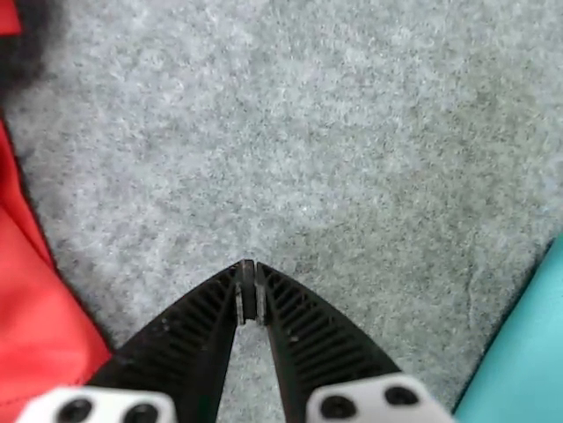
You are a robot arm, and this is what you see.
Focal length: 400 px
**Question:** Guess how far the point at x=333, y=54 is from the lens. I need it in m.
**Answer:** Depth: 0.147 meters.

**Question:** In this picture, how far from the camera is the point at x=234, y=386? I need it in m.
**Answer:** Looks like 0.143 meters.

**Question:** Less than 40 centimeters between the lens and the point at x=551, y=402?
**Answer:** yep

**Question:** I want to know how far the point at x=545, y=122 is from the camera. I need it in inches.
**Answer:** Approximately 6.1 inches.

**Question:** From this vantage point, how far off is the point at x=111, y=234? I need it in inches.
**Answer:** About 5.5 inches from the camera.

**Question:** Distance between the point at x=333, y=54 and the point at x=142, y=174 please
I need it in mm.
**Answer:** Estimated: 81 millimeters.

